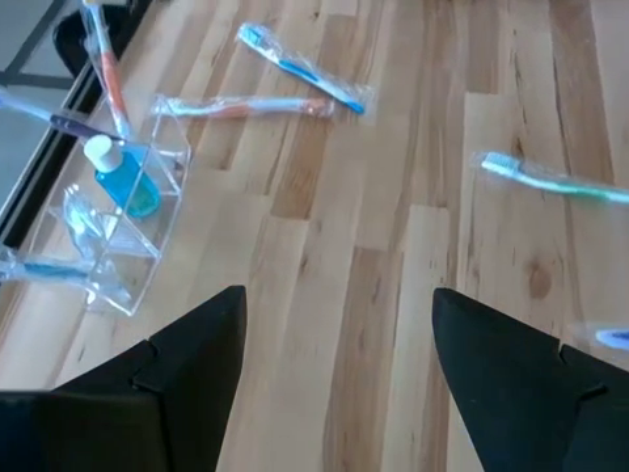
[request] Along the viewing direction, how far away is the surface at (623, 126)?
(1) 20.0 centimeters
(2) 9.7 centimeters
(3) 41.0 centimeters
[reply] (3)
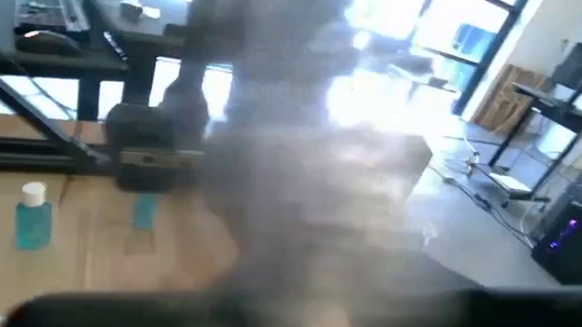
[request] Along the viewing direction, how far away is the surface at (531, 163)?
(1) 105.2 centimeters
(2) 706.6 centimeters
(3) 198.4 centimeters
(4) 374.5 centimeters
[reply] (4)
